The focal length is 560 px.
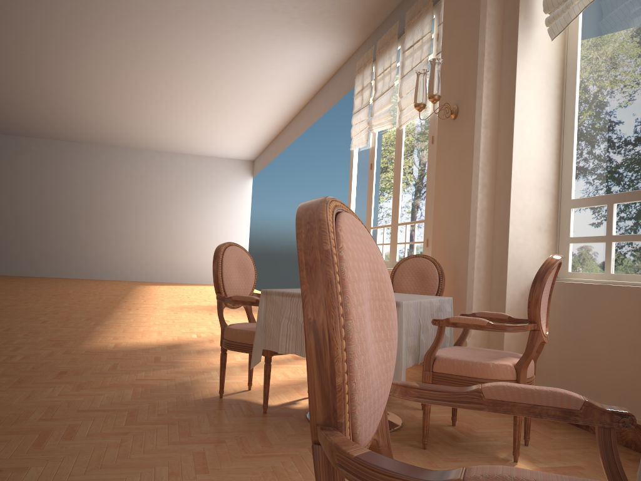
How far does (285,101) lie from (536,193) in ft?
26.7

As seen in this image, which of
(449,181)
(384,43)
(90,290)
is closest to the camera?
(449,181)

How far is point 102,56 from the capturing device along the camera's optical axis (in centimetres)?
905

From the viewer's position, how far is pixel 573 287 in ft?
10.4

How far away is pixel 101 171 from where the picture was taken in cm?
1653

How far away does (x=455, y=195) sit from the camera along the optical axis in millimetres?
3861

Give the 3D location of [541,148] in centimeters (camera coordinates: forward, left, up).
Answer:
(355, -141, 63)

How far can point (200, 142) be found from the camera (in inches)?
605

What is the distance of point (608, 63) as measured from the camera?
3.25m

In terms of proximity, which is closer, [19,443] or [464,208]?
[19,443]

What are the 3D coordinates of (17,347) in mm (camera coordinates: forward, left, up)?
(4550, 2486, -825)

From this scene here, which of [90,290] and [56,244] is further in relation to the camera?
[56,244]

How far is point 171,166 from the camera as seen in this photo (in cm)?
1707

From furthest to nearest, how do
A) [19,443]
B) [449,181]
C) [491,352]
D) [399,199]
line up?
[399,199]
[449,181]
[491,352]
[19,443]

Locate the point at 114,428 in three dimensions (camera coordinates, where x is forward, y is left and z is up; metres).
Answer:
(2.60, 0.97, -0.85)

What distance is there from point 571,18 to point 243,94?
8.18m

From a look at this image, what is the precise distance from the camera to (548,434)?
2902 mm

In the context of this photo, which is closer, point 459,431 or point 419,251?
point 459,431

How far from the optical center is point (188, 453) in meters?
2.33

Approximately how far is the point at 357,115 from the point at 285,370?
430 cm

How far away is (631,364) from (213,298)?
943 cm

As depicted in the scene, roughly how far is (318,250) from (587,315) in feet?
9.19

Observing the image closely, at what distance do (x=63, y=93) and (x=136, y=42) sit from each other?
383cm
